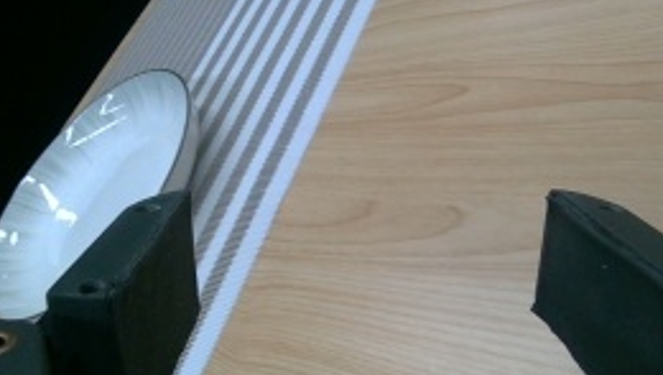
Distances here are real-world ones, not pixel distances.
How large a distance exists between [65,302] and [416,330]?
146mm

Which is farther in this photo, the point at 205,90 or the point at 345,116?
the point at 205,90

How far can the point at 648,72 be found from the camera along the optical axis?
0.649 feet

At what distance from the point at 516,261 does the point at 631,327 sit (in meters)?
0.112

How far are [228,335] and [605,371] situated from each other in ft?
0.605

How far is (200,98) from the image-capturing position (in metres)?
0.382

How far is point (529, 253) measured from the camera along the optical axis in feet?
0.609

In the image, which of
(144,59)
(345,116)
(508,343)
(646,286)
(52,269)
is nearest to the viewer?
(646,286)

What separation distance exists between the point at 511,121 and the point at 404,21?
0.345 ft

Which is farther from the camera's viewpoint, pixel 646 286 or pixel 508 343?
pixel 508 343

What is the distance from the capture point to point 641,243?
0.079 m

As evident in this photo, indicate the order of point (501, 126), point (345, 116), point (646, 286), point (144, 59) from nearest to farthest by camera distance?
point (646, 286) → point (501, 126) → point (345, 116) → point (144, 59)

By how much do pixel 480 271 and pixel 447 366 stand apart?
34 mm

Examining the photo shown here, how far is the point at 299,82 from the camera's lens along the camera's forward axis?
321 millimetres

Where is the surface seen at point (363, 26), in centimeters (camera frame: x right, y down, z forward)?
(1.8, -9.2, 31.8)

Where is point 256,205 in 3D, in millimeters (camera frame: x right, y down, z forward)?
(-38, 9, 282)

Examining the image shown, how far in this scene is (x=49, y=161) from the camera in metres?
0.398

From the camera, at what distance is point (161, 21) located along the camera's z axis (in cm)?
51.4

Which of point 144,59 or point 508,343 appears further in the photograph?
point 144,59

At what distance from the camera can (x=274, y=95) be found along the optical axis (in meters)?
0.331

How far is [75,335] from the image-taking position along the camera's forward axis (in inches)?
2.65

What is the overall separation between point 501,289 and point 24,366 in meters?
0.154

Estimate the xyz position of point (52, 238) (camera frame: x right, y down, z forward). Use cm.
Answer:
(-18.8, 3.4, 36.9)
